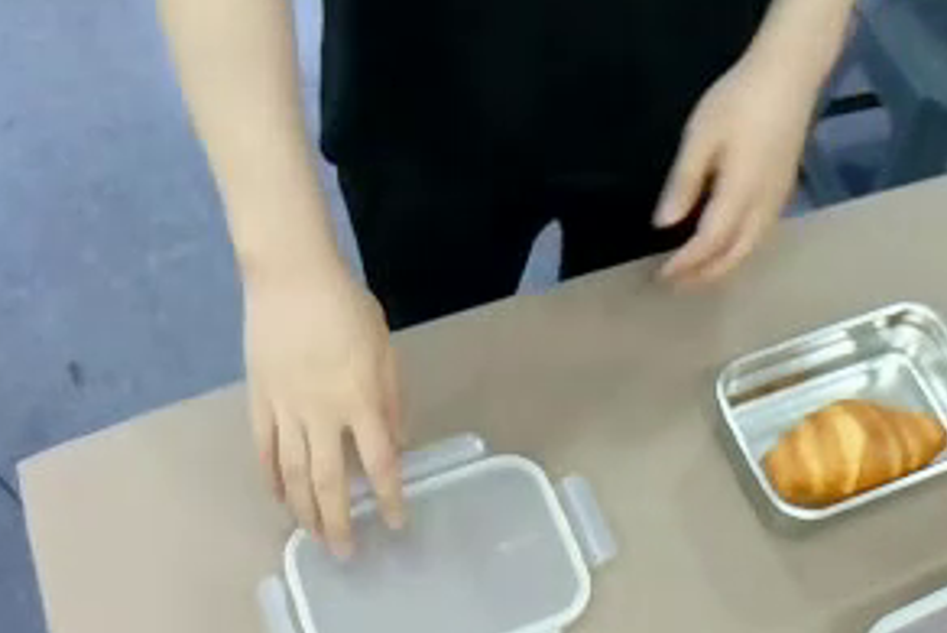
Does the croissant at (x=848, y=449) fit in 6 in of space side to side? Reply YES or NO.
YES
